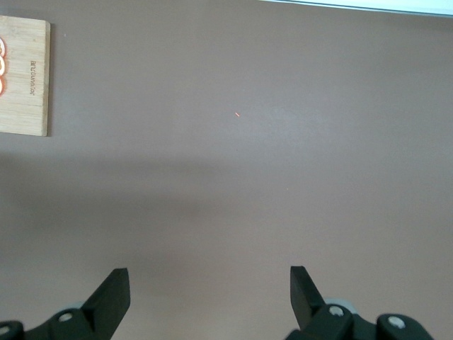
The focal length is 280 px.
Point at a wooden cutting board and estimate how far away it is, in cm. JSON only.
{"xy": [25, 77], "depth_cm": 57.0}
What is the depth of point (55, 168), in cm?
60.0
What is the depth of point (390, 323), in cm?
9.4
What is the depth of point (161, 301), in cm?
62.7
